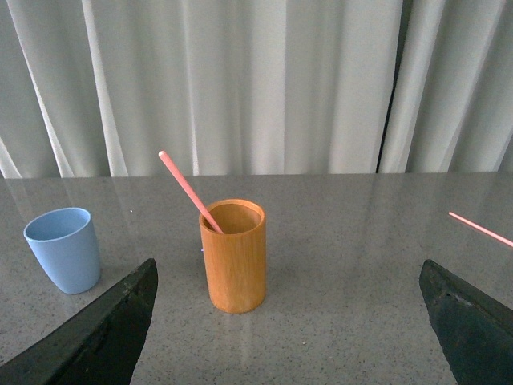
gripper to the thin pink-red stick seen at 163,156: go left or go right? left
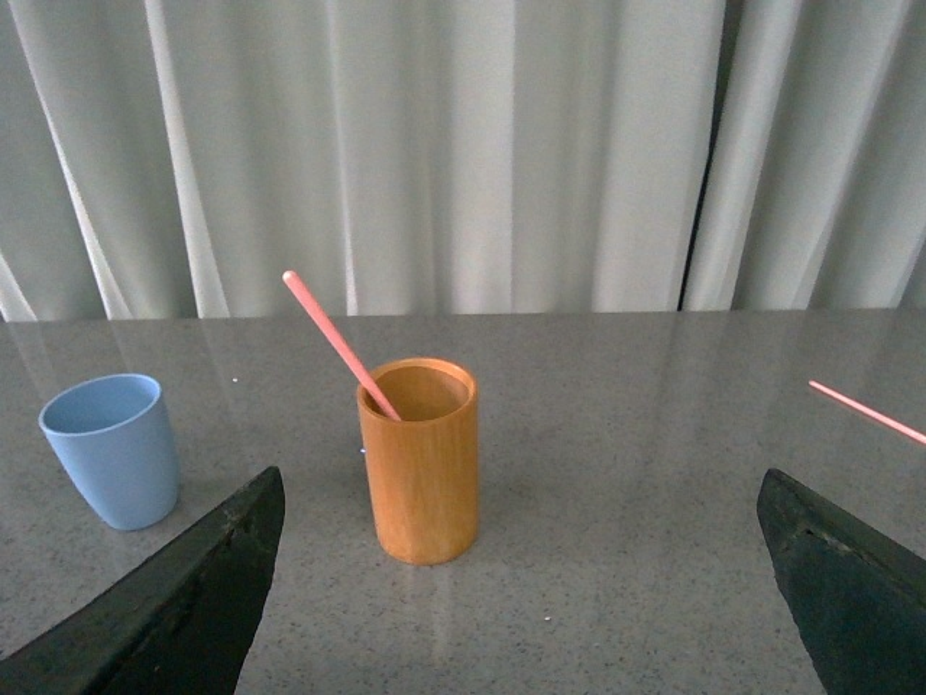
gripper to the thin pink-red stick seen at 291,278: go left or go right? left
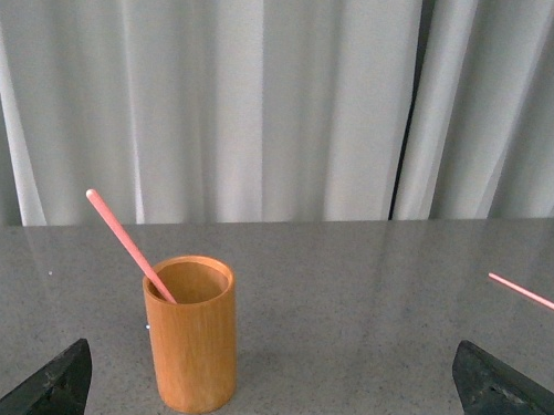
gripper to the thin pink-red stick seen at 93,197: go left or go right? left
